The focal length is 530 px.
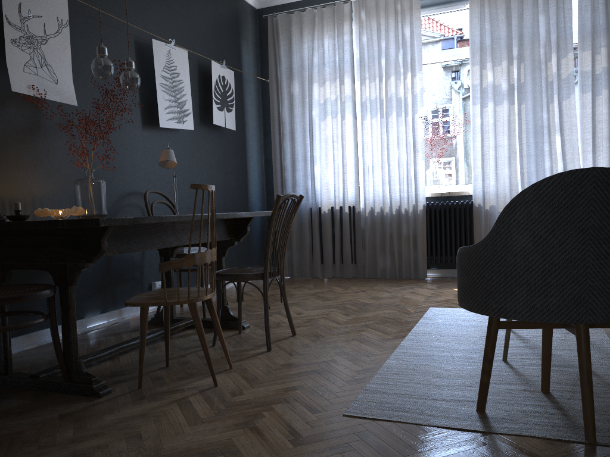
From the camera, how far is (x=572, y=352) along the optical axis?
248cm

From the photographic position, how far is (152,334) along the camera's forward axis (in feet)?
9.74

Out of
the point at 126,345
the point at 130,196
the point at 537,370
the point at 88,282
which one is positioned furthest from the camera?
the point at 130,196

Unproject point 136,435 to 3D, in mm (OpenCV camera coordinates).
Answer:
(-556, 658, 1745)

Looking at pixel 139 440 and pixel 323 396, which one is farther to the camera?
pixel 323 396

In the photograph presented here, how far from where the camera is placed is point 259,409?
6.34ft

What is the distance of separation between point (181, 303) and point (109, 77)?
4.29 ft

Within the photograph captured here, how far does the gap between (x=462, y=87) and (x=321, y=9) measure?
1626 millimetres

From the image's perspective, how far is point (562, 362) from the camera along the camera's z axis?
92.0 inches

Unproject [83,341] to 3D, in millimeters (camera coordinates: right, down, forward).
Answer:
(-1312, 617, 3123)

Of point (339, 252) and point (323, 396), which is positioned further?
point (339, 252)

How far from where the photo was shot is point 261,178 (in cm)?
584

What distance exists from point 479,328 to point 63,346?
85.6 inches

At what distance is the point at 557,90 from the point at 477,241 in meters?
1.48

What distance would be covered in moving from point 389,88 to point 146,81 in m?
2.30

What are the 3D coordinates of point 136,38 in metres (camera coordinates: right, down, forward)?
(-1.26, -1.48, 3.95)

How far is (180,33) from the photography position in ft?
14.7

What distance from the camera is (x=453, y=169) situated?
5.35 meters

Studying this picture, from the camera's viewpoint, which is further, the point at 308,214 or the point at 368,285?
the point at 308,214

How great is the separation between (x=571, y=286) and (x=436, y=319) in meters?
1.79

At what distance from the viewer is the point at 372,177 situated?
207 inches

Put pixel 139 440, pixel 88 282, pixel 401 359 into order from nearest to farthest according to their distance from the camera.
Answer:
pixel 139 440, pixel 401 359, pixel 88 282

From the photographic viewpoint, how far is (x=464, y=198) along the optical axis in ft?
16.8
